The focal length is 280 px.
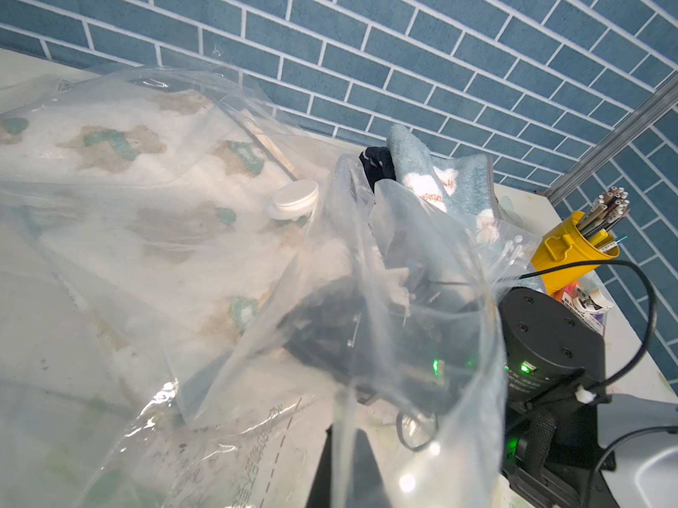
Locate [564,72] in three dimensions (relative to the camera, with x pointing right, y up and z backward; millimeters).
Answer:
(420, 315, -540)

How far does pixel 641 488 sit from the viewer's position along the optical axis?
15.0cm

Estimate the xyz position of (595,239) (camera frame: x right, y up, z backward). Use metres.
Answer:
(0.390, 0.020, -0.425)

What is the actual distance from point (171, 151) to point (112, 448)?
26.4 cm

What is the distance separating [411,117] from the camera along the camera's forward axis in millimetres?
576

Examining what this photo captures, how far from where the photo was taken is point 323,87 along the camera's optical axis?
519mm

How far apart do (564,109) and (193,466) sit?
82.1cm

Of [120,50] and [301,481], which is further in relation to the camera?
[120,50]

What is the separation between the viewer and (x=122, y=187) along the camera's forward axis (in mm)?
293

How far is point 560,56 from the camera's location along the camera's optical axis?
1.696 feet

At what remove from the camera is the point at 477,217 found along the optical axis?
42.2 centimetres

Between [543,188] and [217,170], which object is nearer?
[217,170]

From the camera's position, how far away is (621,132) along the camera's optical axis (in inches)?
25.16

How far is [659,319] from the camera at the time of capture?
56.4 centimetres

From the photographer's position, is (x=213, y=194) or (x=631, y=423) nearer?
(x=631, y=423)

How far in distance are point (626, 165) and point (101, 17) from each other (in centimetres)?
101.2

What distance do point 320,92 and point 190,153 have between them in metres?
0.29
